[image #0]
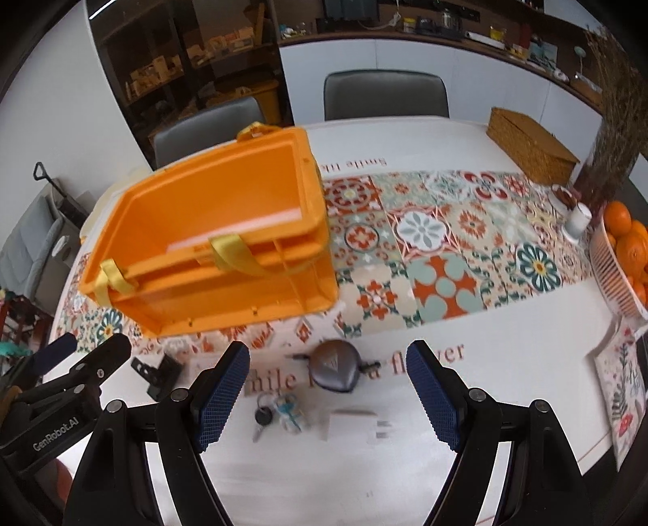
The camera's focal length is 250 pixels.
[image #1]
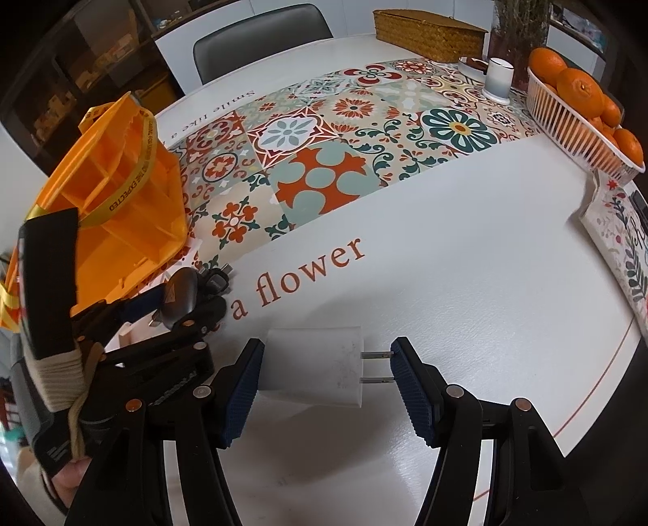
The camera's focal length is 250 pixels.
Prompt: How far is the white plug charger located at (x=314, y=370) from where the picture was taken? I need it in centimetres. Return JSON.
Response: {"value_cm": 10.0}

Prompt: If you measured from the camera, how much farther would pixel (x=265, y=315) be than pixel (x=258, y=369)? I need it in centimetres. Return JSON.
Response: {"value_cm": 8.3}

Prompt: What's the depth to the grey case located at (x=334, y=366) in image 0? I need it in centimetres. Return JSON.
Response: {"value_cm": 23.4}

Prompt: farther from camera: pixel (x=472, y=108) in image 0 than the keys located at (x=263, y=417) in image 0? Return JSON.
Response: {"value": true}

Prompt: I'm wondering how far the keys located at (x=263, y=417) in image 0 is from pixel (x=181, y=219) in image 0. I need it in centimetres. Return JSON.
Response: {"value_cm": 31.1}

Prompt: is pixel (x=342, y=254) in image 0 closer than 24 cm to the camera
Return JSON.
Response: {"value": false}

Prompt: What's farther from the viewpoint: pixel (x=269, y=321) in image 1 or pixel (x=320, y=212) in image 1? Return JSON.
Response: {"value": "pixel (x=320, y=212) in image 1"}

